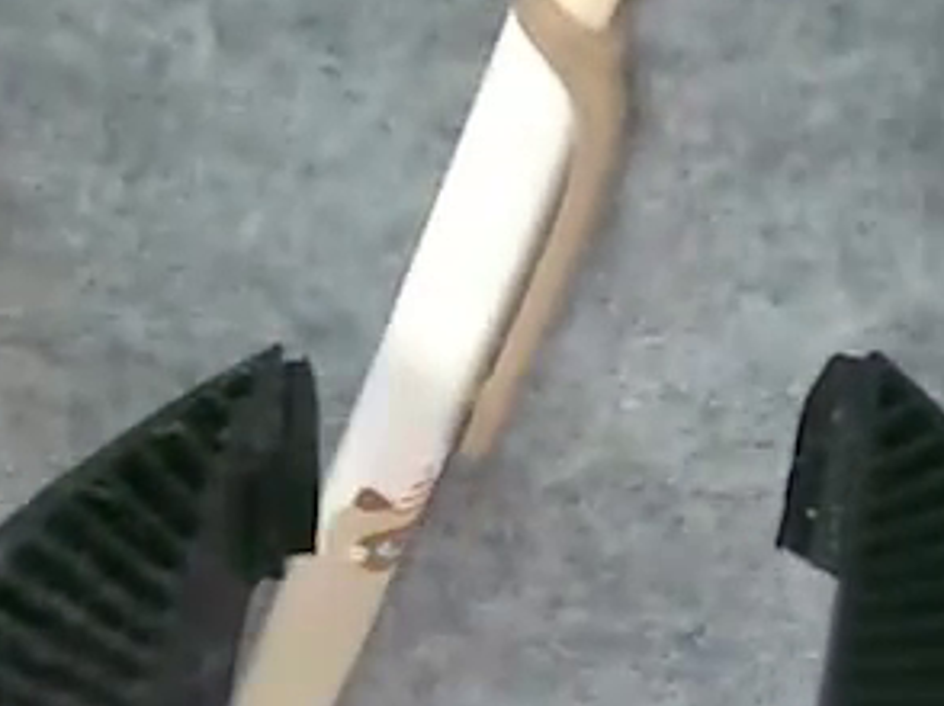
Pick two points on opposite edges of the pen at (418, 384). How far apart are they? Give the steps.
Actual size ≈ 1.6 cm
Edges: (370, 365), (502, 418)
Size in pixels = sqrt((502 - 370)^2 + (418 - 365)^2) = 142 px
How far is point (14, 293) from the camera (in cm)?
14.9
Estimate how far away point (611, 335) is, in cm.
14.9
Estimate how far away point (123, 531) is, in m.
0.110
